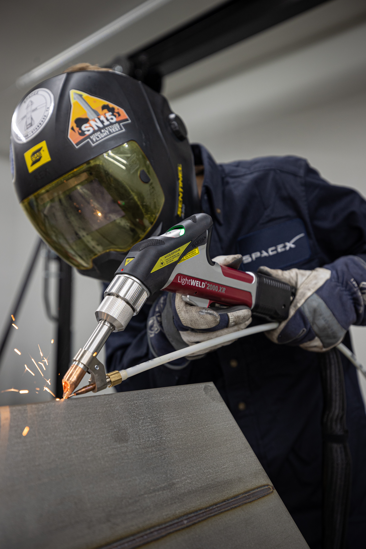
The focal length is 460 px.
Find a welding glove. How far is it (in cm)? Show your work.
Position in the image: (192, 320)
Edge pixels: (148, 339), (247, 307)
Apparent size = √((247 − 148)² + (339 − 307)²) = 104 px
Actual size ≈ 15.1 cm
Depth = focal length × actual size ÷ apparent size = 460 × 15.1 ÷ 104 = 66.8 cm
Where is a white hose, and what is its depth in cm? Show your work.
Position in the image: (195, 348)
Edge pixels: (120, 374), (277, 322)
Apparent size = √((277 − 120)² + (374 − 322)²) = 165 px
Actual size ≈ 21.2 cm
Depth = focal length × actual size ÷ apparent size = 460 × 21.2 ÷ 165 = 59.1 cm
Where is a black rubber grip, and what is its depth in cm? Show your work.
Position in the image: (273, 298)
Edge pixels: (265, 274), (279, 320)
Apparent size = √((279 − 265)² + (320 − 274)²) = 48 px
Actual size ≈ 7.5 cm
Depth = focal length × actual size ÷ apparent size = 460 × 7.5 ÷ 48 = 71.9 cm
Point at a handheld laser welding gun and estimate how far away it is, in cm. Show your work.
Position in the image: (176, 276)
Edge pixels: (62, 380), (263, 274)
Apparent size = √((263 − 62)² + (380 − 274)²) = 227 px
Actual size ≈ 28.5 cm
Depth = focal length × actual size ÷ apparent size = 460 × 28.5 ÷ 227 = 57.8 cm
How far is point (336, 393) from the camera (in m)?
0.754
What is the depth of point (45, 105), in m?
0.681
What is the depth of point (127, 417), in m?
0.449
